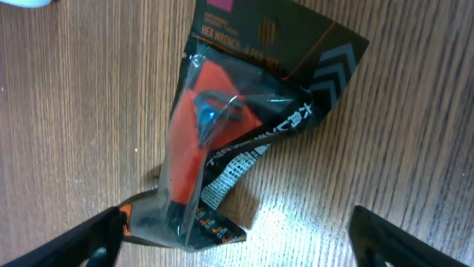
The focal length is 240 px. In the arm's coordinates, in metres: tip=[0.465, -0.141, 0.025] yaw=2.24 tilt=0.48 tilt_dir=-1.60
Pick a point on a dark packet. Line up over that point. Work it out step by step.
Dark packet: at (270, 60)
Going straight down, the gripper lands at: (258, 190)
Gap right in the image ≈ 0.008 m
Gap up in the image ≈ 0.063 m
Image right, in the arm's axes = (cos(yaw), sin(yaw)) = (cos(2.24), sin(2.24)) = (-0.620, 0.784)
Image up, in the arm's axes = (-sin(yaw), cos(yaw)) = (-0.784, -0.620)
Move = gap right × image right + gap up × image up = 0.008 × (-0.620, 0.784) + 0.063 × (-0.784, -0.620) = (-0.054, -0.033) m
Goal = tip + move = (0.465, -0.141) + (-0.054, -0.033) = (0.411, -0.174) m
Distance to move = √((-0.054)² + (-0.033)²) = 0.063 m
Already lined up (within 0.02 m)? 0.063 ≥ 0.02, so no
